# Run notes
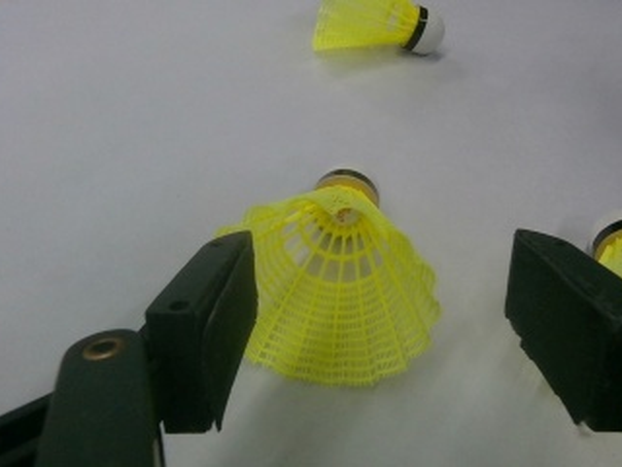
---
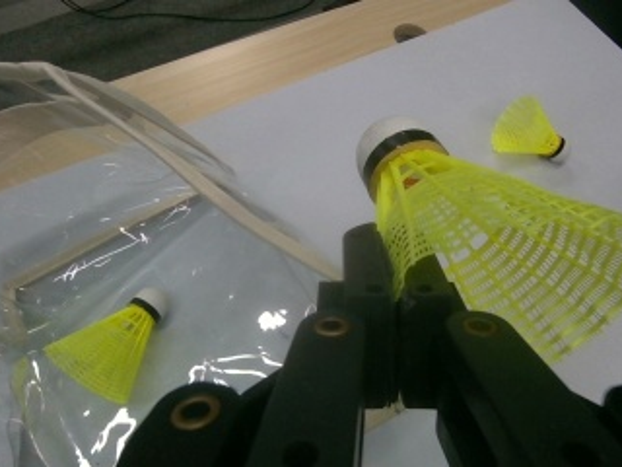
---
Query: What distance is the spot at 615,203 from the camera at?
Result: about 44.1 centimeters
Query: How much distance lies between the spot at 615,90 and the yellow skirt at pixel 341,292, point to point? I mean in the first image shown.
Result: about 24.7 centimeters
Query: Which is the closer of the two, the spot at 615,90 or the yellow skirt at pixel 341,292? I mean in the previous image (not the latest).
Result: the yellow skirt at pixel 341,292
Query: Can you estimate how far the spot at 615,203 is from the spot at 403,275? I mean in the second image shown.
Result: about 47.5 centimeters
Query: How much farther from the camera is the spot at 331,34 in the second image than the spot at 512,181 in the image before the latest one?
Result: 33.4 centimeters
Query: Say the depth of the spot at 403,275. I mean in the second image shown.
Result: about 8.9 centimeters
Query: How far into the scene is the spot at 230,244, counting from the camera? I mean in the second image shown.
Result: about 38.1 centimeters
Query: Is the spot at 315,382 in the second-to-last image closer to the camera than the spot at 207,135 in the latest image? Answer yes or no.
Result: yes
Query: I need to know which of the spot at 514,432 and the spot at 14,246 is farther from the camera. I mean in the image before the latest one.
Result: the spot at 14,246
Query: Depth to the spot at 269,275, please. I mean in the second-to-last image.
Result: about 14.7 centimeters
